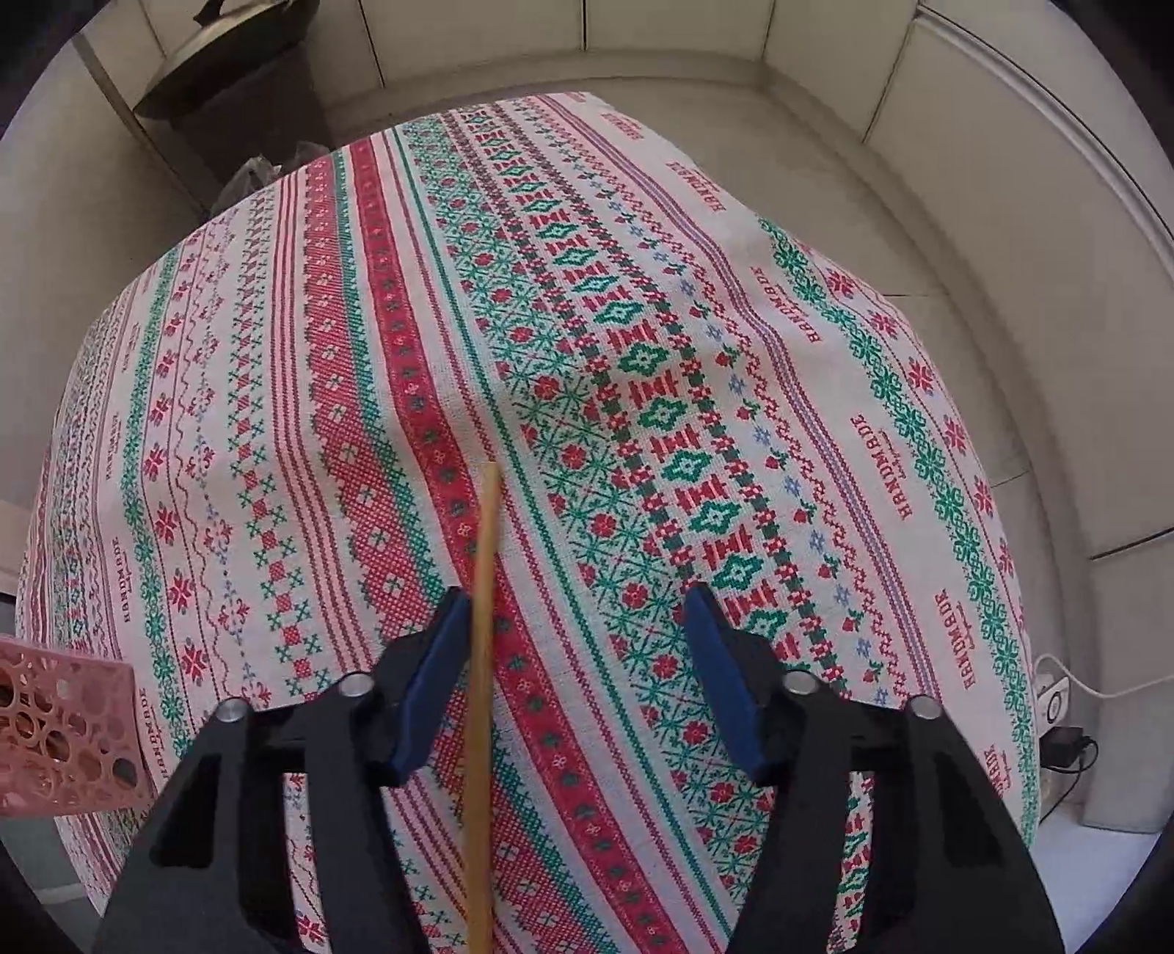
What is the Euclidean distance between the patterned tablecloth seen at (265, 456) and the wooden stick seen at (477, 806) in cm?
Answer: 13.1 centimeters
